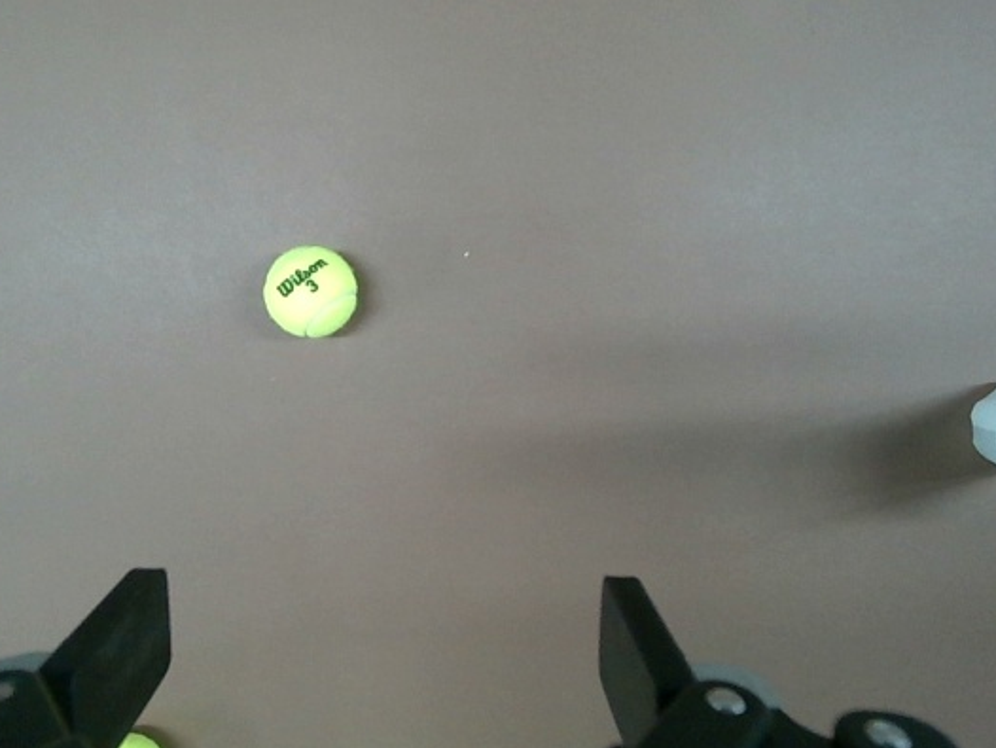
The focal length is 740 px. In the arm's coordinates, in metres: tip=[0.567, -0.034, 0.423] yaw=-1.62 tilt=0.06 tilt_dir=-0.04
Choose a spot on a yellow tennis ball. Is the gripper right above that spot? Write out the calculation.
Yellow tennis ball: pixel (309, 292)
Where the gripper would land: (420, 400)
Offset right in the picture ≈ -0.076 m
Offset up in the picture ≈ 0.085 m
Picture right, in the arm's axes = (cos(yaw), sin(yaw)) = (cos(-1.62), sin(-1.62)) = (-0.049, -0.999)
Picture up, in the arm's axes = (-sin(yaw), cos(yaw)) = (0.999, -0.049)
Move = offset right * picture right + offset up * picture up = -0.076 * (-0.049, -0.999) + 0.085 * (0.999, -0.049) = (0.089, 0.072) m
Target = tip + move = (0.567, -0.034) + (0.089, 0.072) = (0.656, 0.038) m
Distance to move = sqrt(0.089^2 + 0.072^2) = 0.114 m
Lined up (within 0.02 m)? 0.114 >= 0.02, so no
